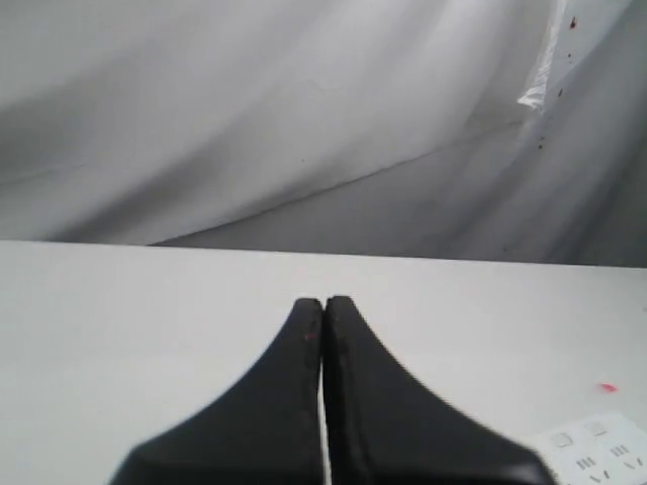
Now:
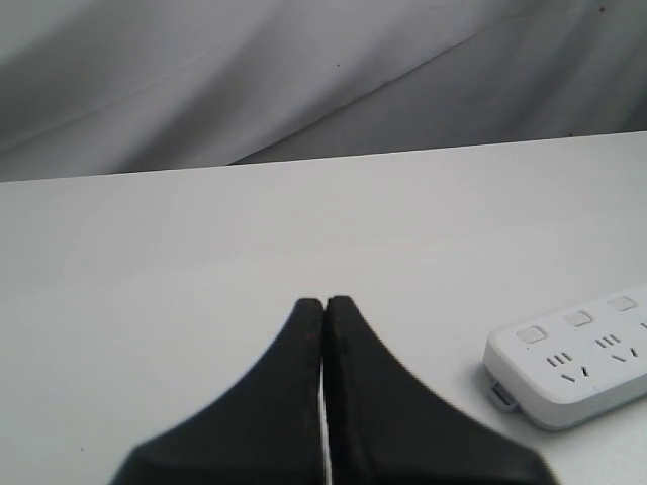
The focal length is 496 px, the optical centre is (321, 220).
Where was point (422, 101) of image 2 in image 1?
[374, 203]
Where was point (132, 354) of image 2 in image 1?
[55, 458]
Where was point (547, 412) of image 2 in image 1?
out of view
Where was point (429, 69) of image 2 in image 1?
[384, 176]
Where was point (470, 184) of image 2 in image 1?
[408, 301]
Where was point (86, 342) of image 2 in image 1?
[9, 438]
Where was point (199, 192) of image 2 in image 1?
[148, 275]
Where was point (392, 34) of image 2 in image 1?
[355, 142]
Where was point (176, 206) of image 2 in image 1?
[123, 288]
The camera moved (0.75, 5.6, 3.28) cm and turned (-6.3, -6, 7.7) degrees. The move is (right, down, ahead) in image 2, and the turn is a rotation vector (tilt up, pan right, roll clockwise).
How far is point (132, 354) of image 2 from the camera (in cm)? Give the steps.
Same point in image 1: (55, 458)
Lens distortion: small
Corrected for the turn = (55, 458) rotated by (6.3, 6, -7.7) degrees = (156, 412)
Disparity in y = 412 − 354 = 58 px
Pixels from centre = 412 − 220 = 192 px
Depth = (focal length × move down − pixels from centre × move ahead) ÷ disparity = (496 × 5.6 − 192 × 3.28) ÷ 58 = (2777.6 − 629.76) ÷ 58 = 2147.84 ÷ 58 = 37.0 cm
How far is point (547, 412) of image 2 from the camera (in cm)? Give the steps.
Same point in image 1: out of view, so can't triangulate
Depth ≈ 28.9 cm
